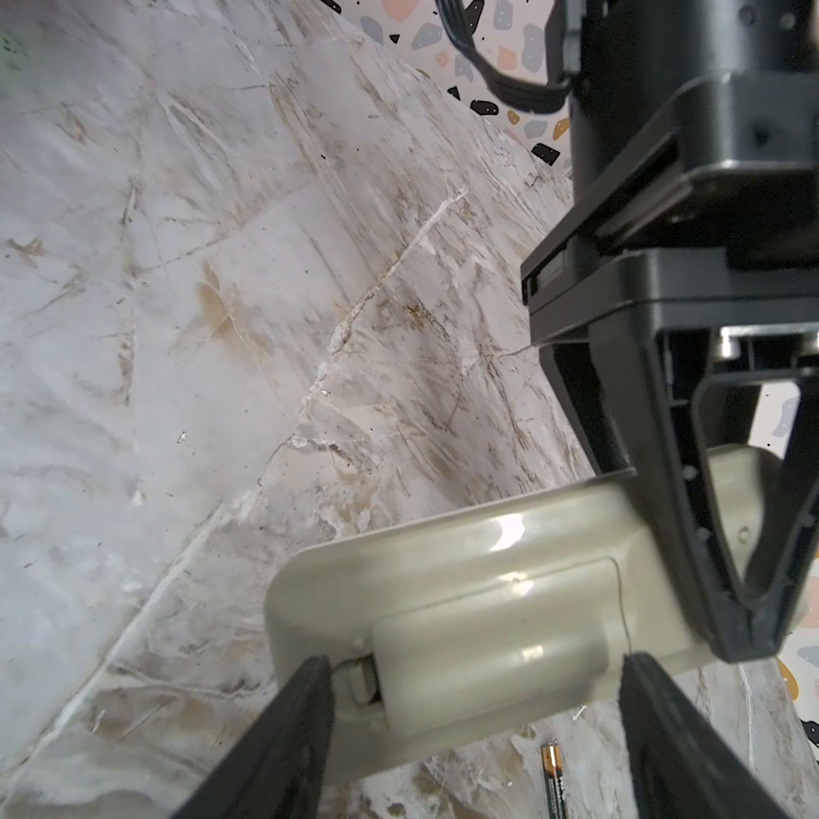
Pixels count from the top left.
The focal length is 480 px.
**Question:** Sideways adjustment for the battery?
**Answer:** Should be 0.044m right.

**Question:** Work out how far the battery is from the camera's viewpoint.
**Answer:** Its depth is about 0.288m.

